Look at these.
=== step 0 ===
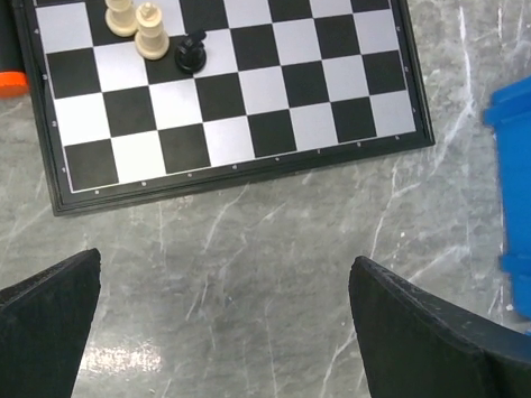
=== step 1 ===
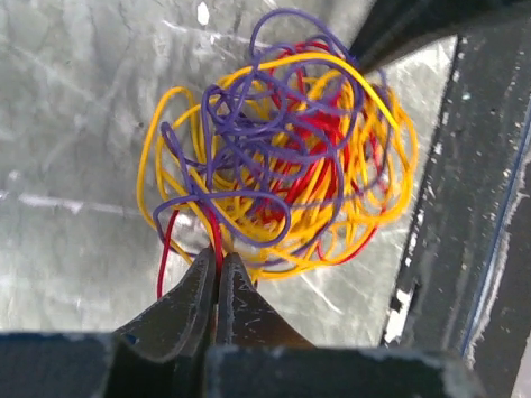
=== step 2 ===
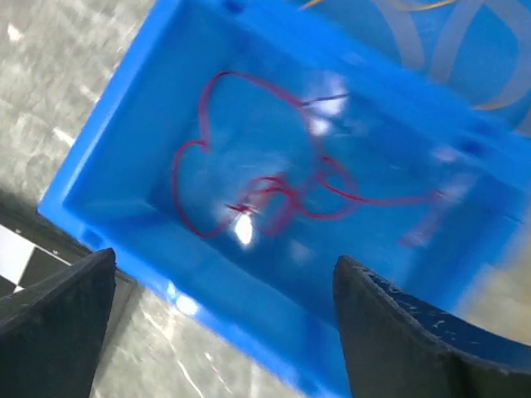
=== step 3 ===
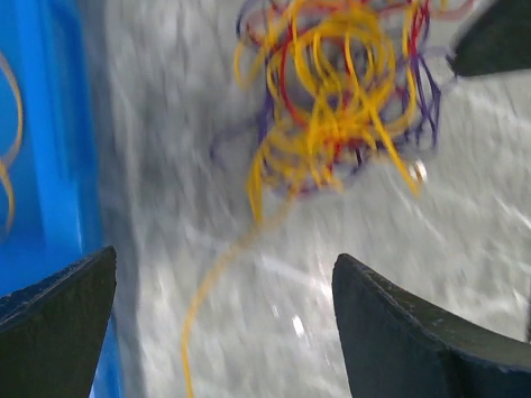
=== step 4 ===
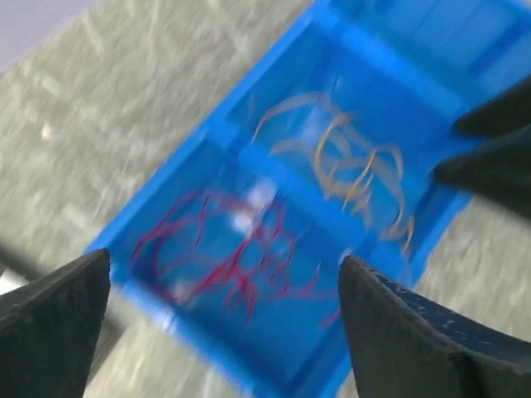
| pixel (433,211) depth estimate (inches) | 18.4 |
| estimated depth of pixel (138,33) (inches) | 20.1 |
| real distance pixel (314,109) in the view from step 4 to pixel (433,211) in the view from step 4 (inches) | 6.6 |
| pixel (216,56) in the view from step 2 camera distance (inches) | 11.5 |
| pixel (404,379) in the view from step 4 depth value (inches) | 3.5 |
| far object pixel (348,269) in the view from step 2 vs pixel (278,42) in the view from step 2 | pixel (278,42) in the view from step 2 |
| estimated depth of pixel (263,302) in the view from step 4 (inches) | 17.4 |
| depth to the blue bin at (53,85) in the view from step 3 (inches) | 6.5 |
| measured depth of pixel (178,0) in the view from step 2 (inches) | 8.8 |
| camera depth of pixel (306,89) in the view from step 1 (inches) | 7.1 |
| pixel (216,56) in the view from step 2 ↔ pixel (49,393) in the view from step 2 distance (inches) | 9.4 |
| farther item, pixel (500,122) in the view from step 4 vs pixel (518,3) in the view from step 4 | pixel (518,3) in the view from step 4 |
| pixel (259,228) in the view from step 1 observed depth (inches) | 6.6 |
